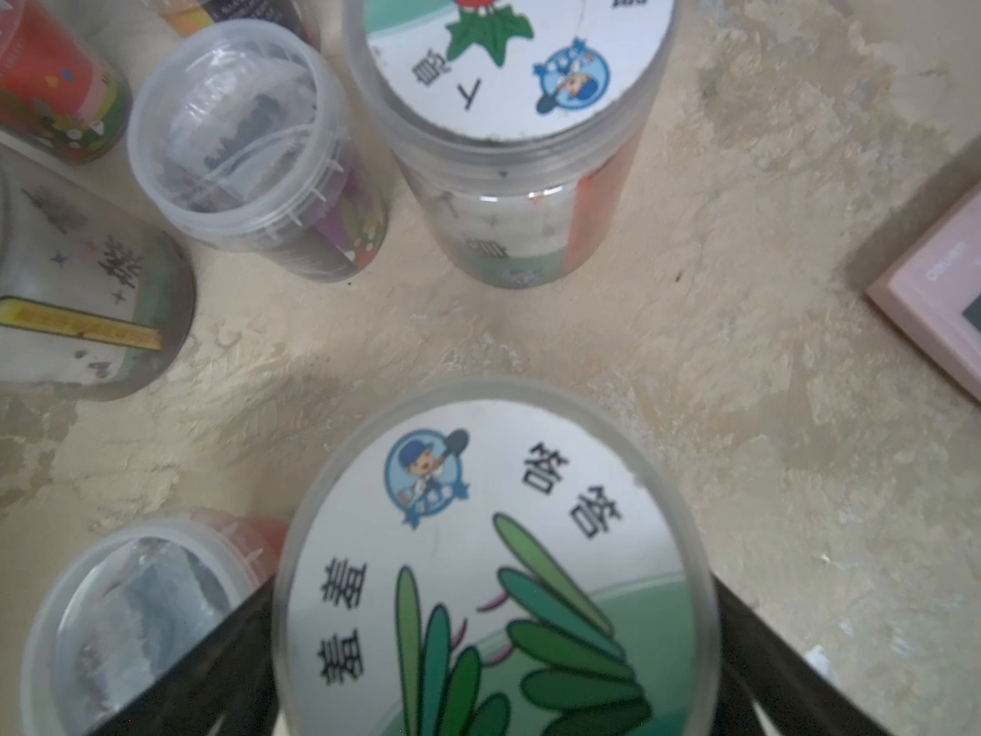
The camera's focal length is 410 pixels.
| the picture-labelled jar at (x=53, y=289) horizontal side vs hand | left |
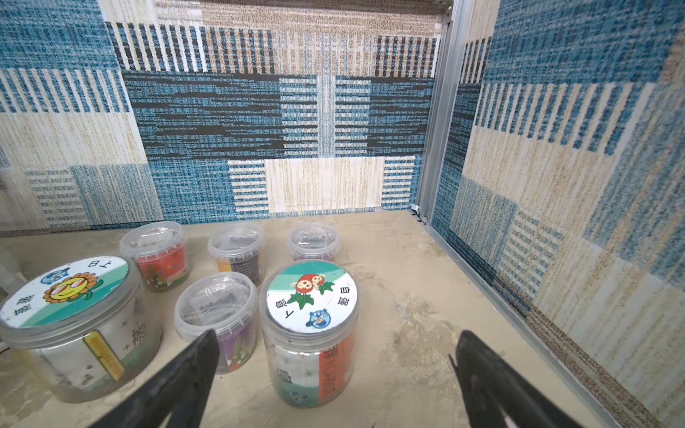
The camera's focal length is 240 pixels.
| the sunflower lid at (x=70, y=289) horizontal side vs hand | left |
